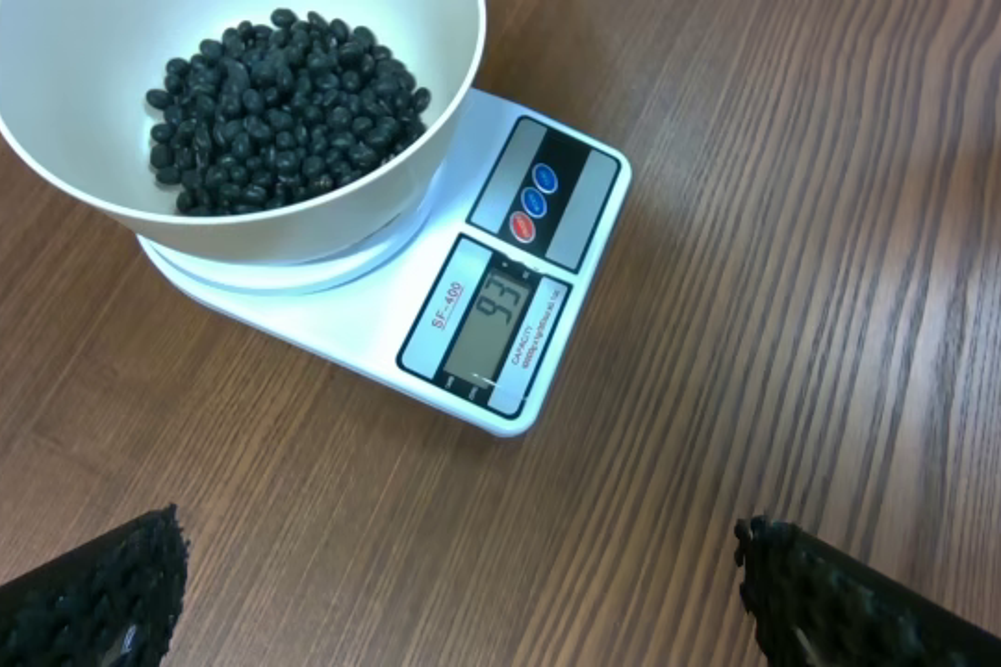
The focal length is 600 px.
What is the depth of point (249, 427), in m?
0.258
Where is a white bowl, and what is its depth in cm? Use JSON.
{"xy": [75, 54], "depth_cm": 23.0}
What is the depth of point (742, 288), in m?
0.291
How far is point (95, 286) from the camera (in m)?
0.277
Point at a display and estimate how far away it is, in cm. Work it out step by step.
Location: (503, 297)
Opposite edges: (466, 379), (512, 277)
Size in the image = √((512 - 466)² + (379 - 277)²) = 112 px
Real size ≈ 5.0 cm
Depth = focal length · real size / size in the image = 600 · 5.0 / 112 = 26.8 cm
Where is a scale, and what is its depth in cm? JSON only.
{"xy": [442, 308], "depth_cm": 25.7}
